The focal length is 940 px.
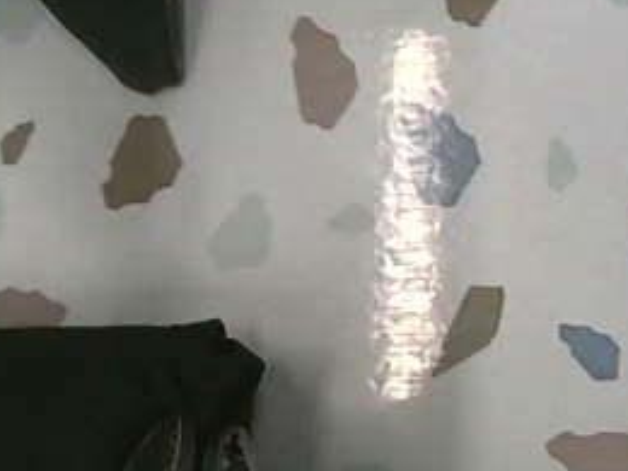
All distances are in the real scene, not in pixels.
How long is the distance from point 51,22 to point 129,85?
0.92 inches

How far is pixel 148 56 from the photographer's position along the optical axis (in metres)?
0.18

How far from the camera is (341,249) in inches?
6.71

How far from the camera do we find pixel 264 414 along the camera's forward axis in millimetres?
171

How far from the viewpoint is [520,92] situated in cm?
16.5

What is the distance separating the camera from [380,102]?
171 mm

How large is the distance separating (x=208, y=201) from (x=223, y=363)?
31 mm

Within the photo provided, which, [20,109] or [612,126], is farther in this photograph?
[20,109]

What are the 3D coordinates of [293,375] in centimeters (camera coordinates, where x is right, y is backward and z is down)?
(-0.4, -17.1, 2.6)

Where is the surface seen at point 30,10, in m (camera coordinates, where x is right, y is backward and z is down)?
(-0.058, -0.191, -0.046)

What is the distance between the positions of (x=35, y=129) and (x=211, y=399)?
68 millimetres

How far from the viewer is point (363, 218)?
0.17 metres

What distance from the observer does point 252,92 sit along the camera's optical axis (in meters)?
0.18

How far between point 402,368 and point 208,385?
0.03m

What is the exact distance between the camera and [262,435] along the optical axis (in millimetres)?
171

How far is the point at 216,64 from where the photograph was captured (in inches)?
7.08

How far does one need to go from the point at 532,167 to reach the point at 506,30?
0.96 inches

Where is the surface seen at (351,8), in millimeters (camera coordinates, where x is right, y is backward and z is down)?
(7, -174, -41)

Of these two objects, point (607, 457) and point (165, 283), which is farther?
point (165, 283)

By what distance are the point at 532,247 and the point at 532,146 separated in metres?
0.02
